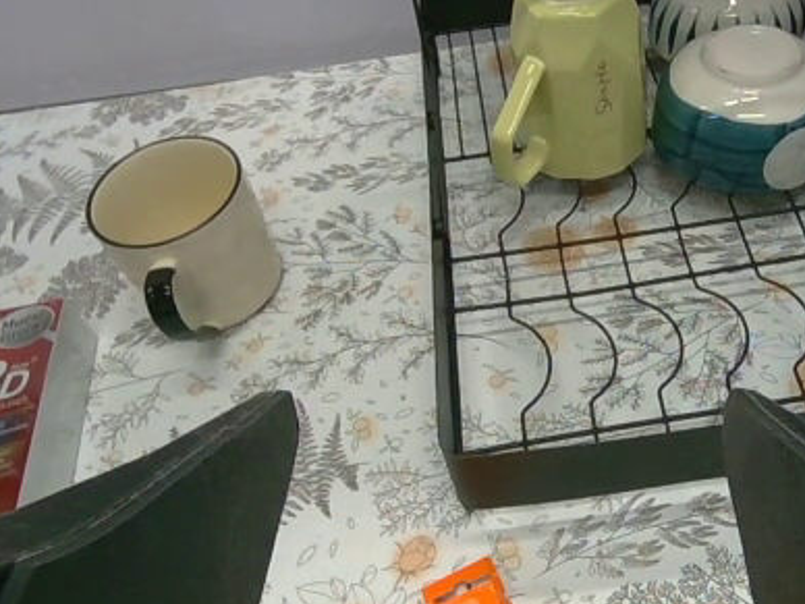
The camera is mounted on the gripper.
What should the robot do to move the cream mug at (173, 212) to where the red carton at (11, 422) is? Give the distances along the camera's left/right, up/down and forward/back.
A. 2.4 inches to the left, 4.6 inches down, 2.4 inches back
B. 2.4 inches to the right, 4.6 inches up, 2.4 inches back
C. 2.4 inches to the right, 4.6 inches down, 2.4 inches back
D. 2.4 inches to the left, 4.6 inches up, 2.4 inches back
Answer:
A.
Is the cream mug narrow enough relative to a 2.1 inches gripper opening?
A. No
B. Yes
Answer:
A.
